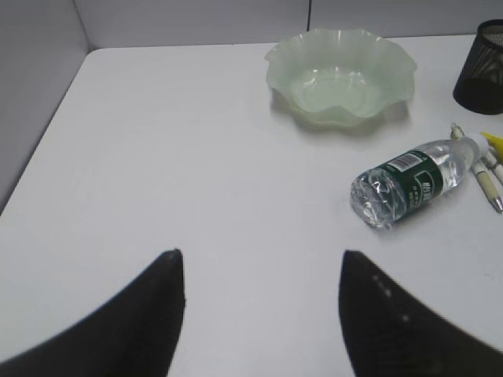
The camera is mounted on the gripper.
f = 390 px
The width across the bottle at pixel (409, 181) works out to 56 mm.
Based on the photo, the length of the bottle at pixel (409, 181) is estimated at 169 mm.
